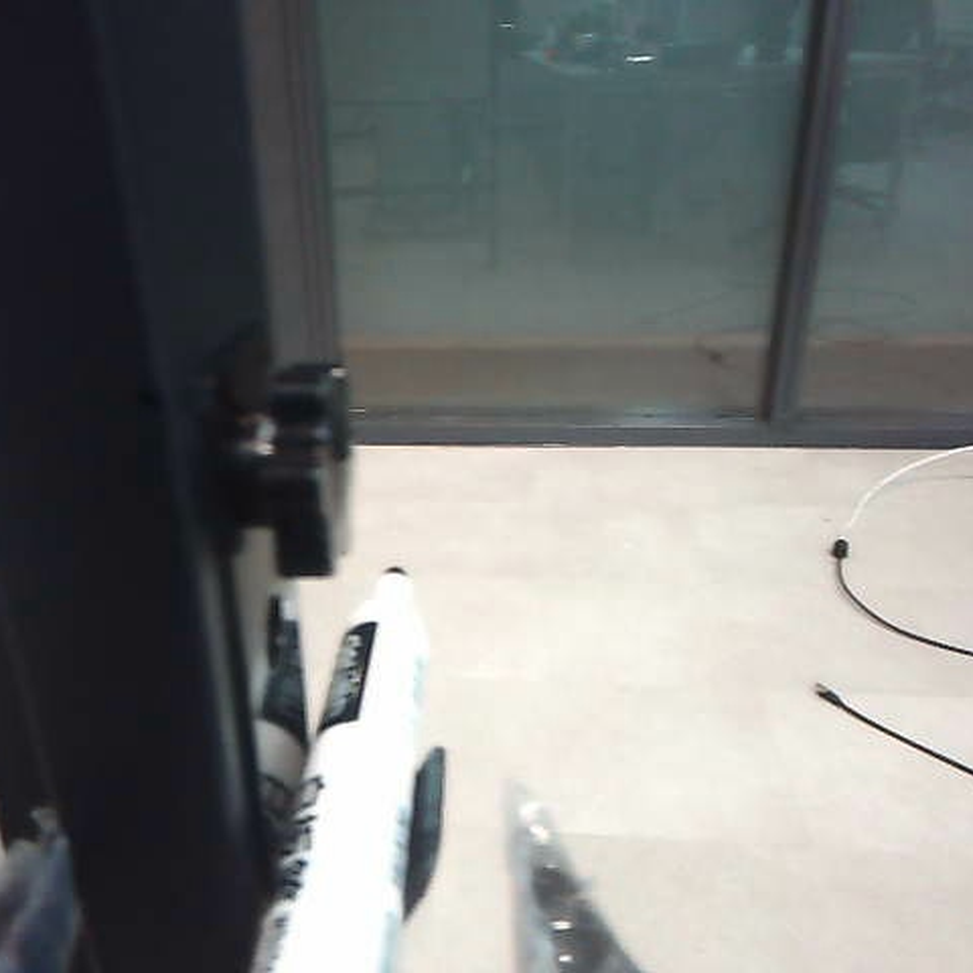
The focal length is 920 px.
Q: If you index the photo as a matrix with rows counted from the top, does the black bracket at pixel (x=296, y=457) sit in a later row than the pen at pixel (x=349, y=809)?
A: No.
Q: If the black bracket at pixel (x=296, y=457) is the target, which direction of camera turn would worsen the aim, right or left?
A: Right.
